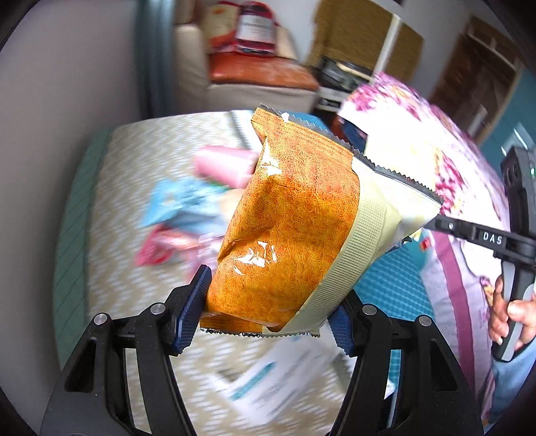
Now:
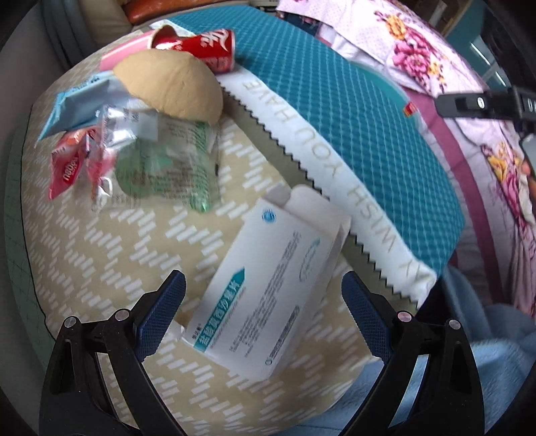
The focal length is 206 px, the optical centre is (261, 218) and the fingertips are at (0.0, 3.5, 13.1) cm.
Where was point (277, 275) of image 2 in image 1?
[292, 369]
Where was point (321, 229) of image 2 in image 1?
[324, 348]
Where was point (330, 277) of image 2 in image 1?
[319, 376]
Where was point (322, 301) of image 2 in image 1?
[310, 389]
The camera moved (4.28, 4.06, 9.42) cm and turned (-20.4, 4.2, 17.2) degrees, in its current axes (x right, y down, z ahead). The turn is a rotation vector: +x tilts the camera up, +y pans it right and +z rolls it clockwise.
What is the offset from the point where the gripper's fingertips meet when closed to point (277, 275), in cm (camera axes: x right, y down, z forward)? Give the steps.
In image 1: (292, 369)
Lens distortion: too large to triangulate
Estimated depth: about 12.1 cm
Right of the camera = (x - centre x) * depth / focal length = (277 - 261) * 12.1 / 206 = 0.9 cm
Down from the camera = (y - centre y) * depth / focal length = (275 - 218) * 12.1 / 206 = 3.3 cm
Offset = (right, down, depth) - fingertips = (0.9, 3.3, 12.1) - (0.0, 3.5, 13.1) = (0.9, -0.2, -1.0) cm
Between the fingers? yes
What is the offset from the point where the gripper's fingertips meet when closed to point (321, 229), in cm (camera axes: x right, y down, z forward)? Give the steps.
In image 1: (324, 348)
Lens distortion: too large to triangulate
Estimated depth: about 14.9 cm
Right of the camera = (x - centre x) * depth / focal length = (321 - 261) * 14.9 / 206 = 4.3 cm
Down from the camera = (y - centre y) * depth / focal length = (229 - 218) * 14.9 / 206 = 0.8 cm
Offset = (right, down, depth) - fingertips = (4.3, 0.8, 14.9) - (0.0, 3.5, 13.1) = (4.3, -2.7, 1.8) cm
Between the fingers? no
